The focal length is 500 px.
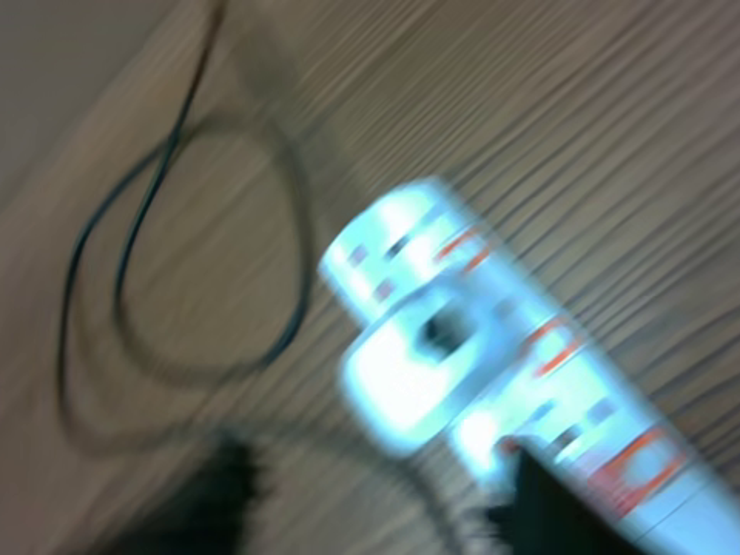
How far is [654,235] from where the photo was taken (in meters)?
0.211

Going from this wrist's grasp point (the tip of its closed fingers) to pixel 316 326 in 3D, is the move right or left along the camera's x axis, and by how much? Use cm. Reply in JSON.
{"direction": "left", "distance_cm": 3.2}

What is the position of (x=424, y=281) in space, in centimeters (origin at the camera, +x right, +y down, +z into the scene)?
(2.5, 0.2, 22.4)

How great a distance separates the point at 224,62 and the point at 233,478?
1.052ft

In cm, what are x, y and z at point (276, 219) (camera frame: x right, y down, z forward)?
(-5.5, -3.4, 29.6)

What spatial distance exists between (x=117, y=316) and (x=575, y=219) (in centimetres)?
29.1

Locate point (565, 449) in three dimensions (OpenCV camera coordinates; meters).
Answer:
(0.075, 0.066, 0.189)

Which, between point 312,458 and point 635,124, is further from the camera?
point 312,458

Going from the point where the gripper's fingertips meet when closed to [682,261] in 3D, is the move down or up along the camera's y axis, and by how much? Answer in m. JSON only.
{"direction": "up", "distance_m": 0.041}

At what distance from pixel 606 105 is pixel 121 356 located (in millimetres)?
321

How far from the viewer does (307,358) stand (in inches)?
10.77

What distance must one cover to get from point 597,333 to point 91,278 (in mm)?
328

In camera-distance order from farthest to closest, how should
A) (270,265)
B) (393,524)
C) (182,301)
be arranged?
(182,301), (270,265), (393,524)

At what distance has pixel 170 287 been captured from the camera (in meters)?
0.323

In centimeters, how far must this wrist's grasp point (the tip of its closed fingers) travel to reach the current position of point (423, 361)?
9.3

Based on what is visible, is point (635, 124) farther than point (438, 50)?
No

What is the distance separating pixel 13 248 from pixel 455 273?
369 millimetres

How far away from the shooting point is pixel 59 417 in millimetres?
348

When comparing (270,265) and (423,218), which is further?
(270,265)

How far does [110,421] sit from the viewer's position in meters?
0.327

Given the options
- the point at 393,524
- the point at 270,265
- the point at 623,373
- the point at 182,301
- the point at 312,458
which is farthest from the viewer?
the point at 182,301

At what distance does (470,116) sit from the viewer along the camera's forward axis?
0.255 metres

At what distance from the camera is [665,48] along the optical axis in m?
0.220

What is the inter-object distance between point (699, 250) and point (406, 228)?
4.90 inches

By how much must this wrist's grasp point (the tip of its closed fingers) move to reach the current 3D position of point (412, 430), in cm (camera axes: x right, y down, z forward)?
(1.3, 2.4, 9.4)

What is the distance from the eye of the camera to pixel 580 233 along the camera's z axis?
22.4 cm

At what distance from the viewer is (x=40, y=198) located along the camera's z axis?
39.6 cm
